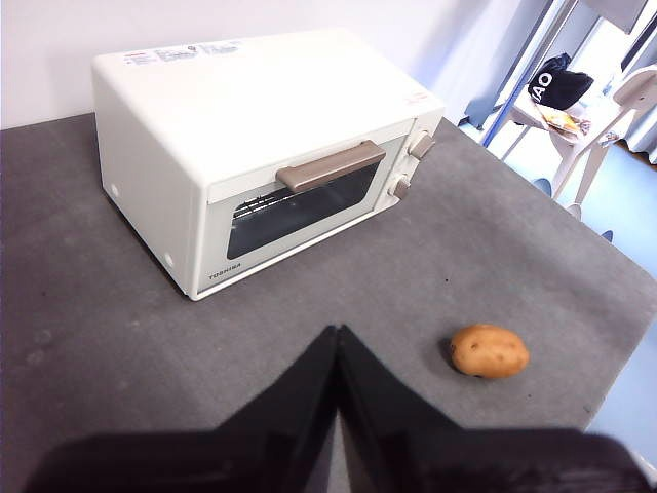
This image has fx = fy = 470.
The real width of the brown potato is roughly 6 centimetres.
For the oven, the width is 27 centimetres.
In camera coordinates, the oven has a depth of 49 centimetres.
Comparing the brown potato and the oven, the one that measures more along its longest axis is the oven.
